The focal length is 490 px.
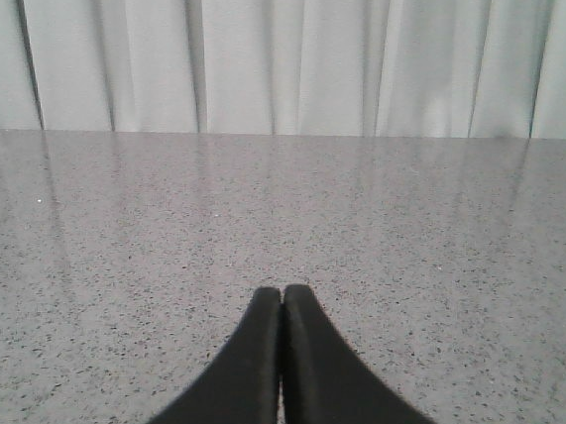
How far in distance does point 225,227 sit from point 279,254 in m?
0.071

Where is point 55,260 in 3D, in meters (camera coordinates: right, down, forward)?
(-0.178, 0.037, 0.385)

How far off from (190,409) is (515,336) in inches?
11.30

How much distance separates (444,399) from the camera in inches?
10.22

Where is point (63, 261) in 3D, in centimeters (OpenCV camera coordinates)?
(-17.0, 3.8, 38.4)

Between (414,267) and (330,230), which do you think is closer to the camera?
(414,267)

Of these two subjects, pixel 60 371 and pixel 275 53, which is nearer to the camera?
pixel 60 371

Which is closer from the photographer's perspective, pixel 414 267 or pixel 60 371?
pixel 60 371

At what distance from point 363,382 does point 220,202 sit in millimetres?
427

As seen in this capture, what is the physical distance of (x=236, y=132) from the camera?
2.436 feet

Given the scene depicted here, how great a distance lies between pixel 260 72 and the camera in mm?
707

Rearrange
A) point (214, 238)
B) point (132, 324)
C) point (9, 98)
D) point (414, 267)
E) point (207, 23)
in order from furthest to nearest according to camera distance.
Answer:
point (9, 98) > point (207, 23) > point (214, 238) > point (414, 267) > point (132, 324)

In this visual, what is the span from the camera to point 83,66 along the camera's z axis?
2.314ft

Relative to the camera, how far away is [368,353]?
290 mm

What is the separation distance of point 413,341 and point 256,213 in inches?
8.42

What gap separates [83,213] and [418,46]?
19.68 inches

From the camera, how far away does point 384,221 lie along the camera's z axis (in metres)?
0.459

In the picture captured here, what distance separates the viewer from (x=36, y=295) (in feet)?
1.114

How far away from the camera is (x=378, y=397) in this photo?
7.3cm

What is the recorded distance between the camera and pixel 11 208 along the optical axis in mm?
478

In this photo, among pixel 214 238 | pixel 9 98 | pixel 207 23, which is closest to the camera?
pixel 214 238

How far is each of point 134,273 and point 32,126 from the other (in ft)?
1.686

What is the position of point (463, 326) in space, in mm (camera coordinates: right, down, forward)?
(113, 72, 313)
